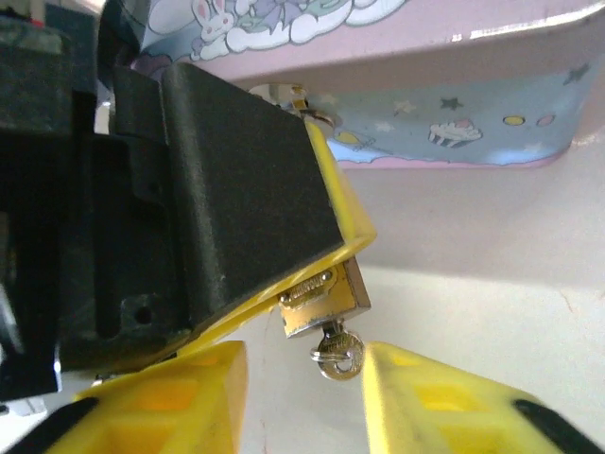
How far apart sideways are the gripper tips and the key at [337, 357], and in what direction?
right 10 millimetres
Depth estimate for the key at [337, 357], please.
110 millimetres
